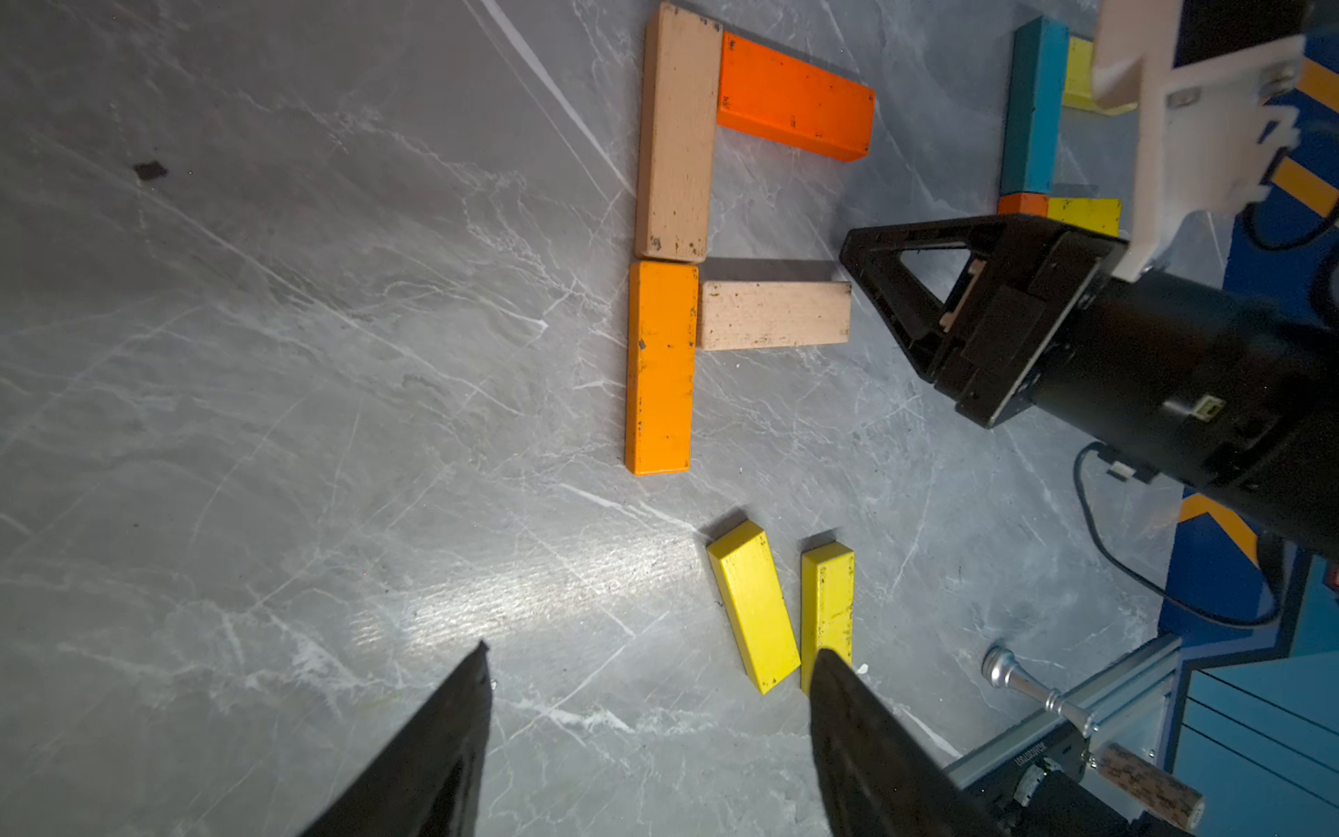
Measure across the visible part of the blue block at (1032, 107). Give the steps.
Actual size ≈ 3.1 cm
Endpoints: (1007, 105), (1060, 110)
Size in pixels = √((1060 - 1007)² + (110 - 105)²) = 53 px
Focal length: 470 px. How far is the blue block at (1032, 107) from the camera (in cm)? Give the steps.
Depth = focal length × actual size / size in pixels = 470 × 3.1 / 53 = 27.5 cm
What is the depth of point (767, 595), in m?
0.251
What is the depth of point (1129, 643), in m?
0.504
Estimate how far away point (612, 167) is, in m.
0.197
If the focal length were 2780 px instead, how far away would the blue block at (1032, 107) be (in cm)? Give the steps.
Depth = focal length × actual size / size in pixels = 2780 × 3.1 / 53 = 162.6 cm
